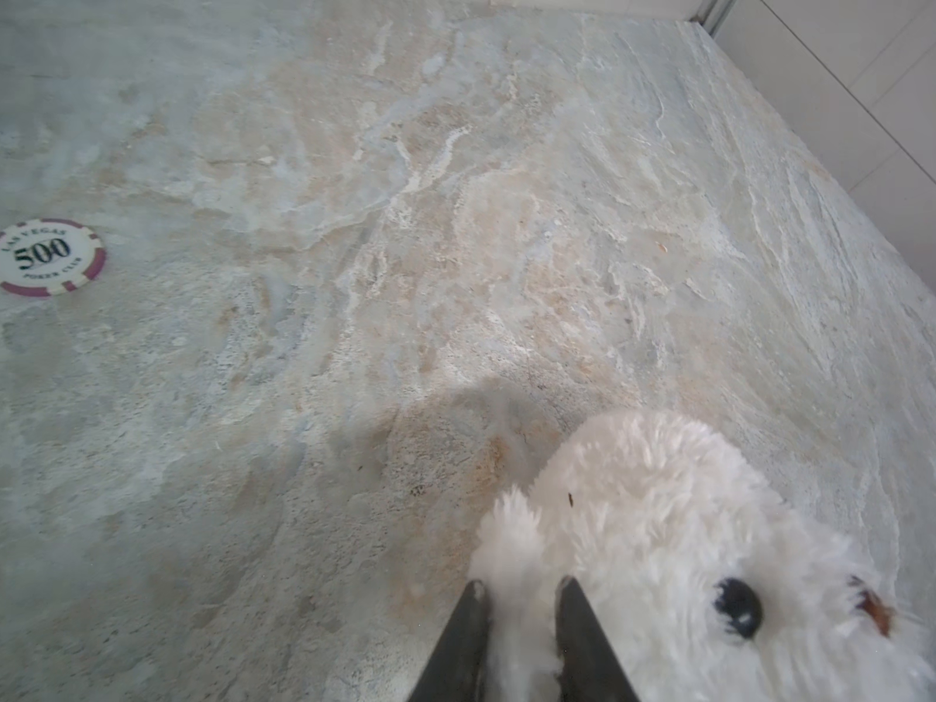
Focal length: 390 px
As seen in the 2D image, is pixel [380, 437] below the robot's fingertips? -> no
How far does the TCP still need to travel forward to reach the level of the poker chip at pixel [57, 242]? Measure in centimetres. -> 13 cm
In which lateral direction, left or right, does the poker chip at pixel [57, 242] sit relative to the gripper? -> left
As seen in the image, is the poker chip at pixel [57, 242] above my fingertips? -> yes
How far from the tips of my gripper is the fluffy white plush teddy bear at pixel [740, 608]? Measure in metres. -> 0.07 m
